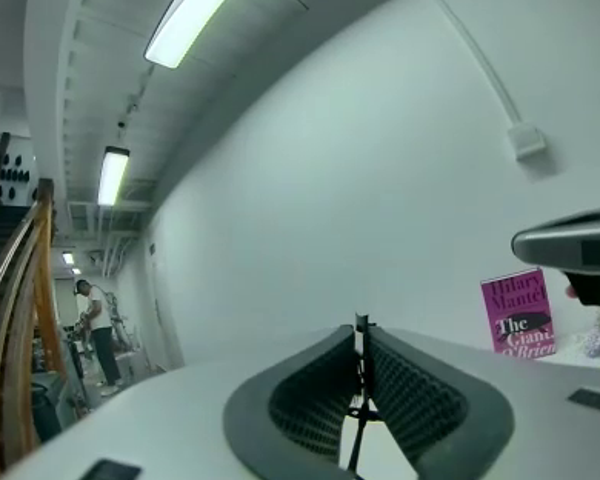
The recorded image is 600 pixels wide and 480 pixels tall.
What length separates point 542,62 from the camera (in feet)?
1.046

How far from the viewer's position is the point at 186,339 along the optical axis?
224.9cm

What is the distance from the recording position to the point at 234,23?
103.5 centimetres

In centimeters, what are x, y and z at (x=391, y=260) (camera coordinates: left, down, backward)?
(-30.5, 7.5, -73.9)

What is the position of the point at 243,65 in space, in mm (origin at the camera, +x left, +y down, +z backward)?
(442, -1174, -1361)

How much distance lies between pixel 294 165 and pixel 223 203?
668 mm

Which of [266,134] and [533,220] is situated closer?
[533,220]

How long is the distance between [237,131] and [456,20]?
4.260 feet

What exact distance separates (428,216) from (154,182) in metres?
3.101

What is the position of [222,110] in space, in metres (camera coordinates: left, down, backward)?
(0.601, -0.923, -1.551)

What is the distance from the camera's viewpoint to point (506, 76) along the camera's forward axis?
40.7 centimetres

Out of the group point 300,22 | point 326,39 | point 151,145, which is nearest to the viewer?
point 326,39

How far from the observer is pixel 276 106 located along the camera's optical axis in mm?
1131

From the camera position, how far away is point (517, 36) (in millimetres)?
348

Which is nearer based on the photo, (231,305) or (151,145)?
(231,305)

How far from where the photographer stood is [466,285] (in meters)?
0.567

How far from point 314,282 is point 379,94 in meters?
0.802

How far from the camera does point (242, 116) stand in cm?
135.7

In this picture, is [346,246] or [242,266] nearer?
[346,246]

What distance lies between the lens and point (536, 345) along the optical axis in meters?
0.370

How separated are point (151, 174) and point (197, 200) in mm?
1298

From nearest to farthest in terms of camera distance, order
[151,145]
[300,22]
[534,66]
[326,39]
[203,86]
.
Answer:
[534,66] → [326,39] → [300,22] → [203,86] → [151,145]

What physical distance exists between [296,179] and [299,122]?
0.275 m
